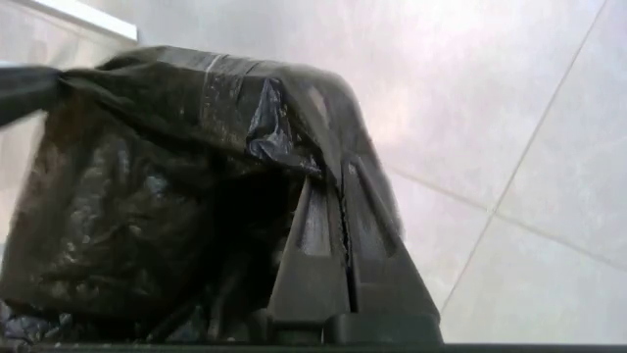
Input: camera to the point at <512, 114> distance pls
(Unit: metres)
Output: 0.325 metres
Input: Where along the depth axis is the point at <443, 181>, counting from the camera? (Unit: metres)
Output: 0.353 metres
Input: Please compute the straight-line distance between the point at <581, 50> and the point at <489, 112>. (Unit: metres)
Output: 0.095 metres
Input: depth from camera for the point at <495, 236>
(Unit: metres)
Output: 0.328 metres
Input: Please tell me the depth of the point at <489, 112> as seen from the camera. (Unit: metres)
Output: 0.335 metres
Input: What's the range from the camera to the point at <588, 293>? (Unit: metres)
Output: 0.293 metres
